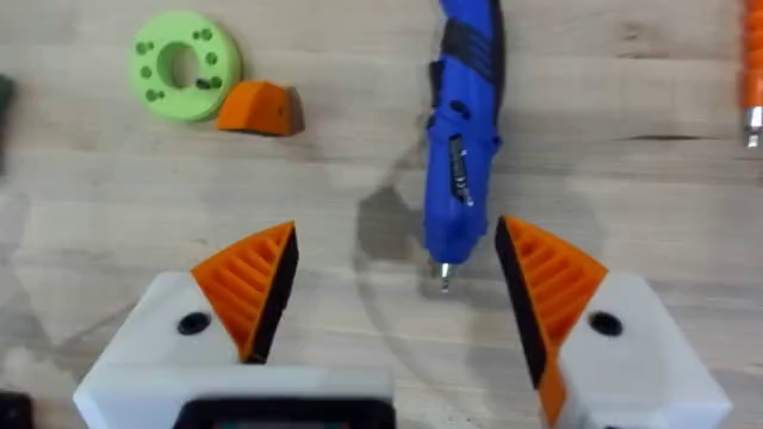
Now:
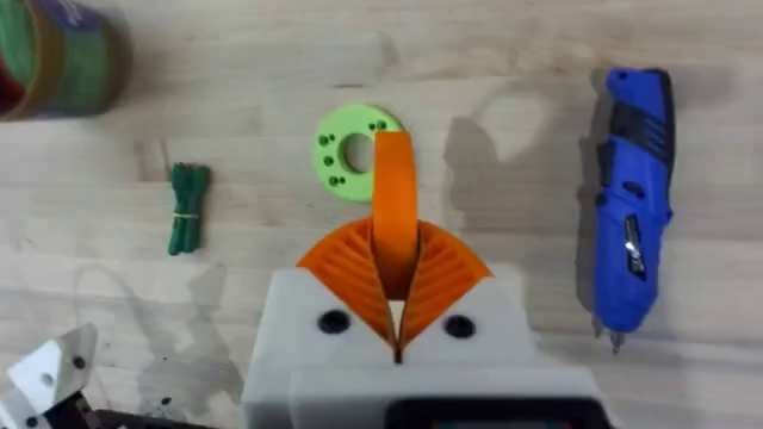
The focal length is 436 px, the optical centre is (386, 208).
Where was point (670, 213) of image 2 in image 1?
[498, 139]
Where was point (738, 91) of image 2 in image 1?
[569, 21]
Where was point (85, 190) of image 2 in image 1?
out of view
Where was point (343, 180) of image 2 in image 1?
[162, 95]
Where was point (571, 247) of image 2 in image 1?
[409, 180]
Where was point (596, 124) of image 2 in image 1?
[435, 48]
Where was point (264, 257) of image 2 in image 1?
[75, 188]
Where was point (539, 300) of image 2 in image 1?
[376, 239]
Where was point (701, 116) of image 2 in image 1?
[535, 45]
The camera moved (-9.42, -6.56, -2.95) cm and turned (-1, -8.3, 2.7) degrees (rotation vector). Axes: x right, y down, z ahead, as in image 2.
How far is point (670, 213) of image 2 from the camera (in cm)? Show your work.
Same point in image 1: (498, 139)
Lens distortion: small
Corrected for the turn = (498, 139) rotated by (1, 8.3, -2.7) degrees = (565, 121)
Shift in x = 565 - 670 = -105 px
Pixels from centre = 565 - 386 = 179 px
Depth = (focal length * move right - pixels from centre * move ahead) / shift = (436 * (-9.42) - 179 * (-2.95)) / (-105) = (-4107.12 - (-528.05)) / (-105) = -3579.07 / (-105) = 34.1 cm
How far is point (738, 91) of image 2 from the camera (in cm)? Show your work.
Same point in image 1: (569, 21)
Lens distortion: small
Corrected for the turn = (569, 21) rotated by (1, 8.3, -2.7) degrees = (640, -13)
Shift in y = -13 - 91 = -104 px
Pixels from centre = -13 - 208 = -221 px
Depth = (focal length * move down - pixels from centre * move ahead) / shift = (436 * (-6.56) - (-221) * (-2.95)) / (-104) = (-2860.16 - 651.95) / (-104) = -3512.11 / (-104) = 33.8 cm
